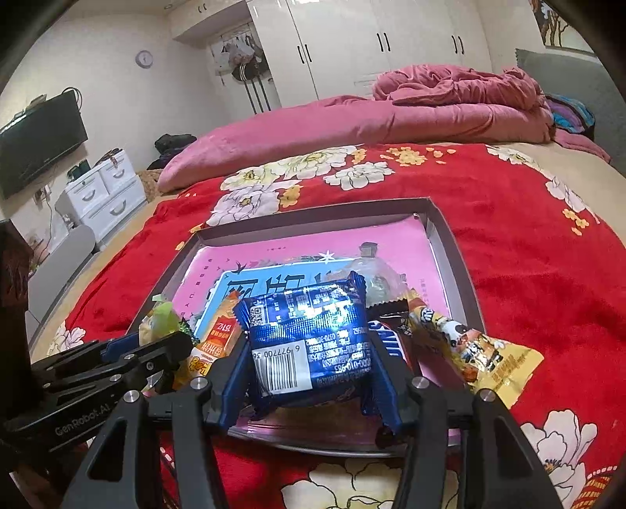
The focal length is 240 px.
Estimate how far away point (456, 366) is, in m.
0.10
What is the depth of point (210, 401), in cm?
6.9
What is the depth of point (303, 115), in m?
0.56
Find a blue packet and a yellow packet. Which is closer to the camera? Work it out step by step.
Blue packet: pixel (309, 347), depth ≈ 9.7 cm
Yellow packet: pixel (500, 366), depth ≈ 7.6 cm
Comparison: 7.6 < 9.7
Closer to the camera: yellow packet
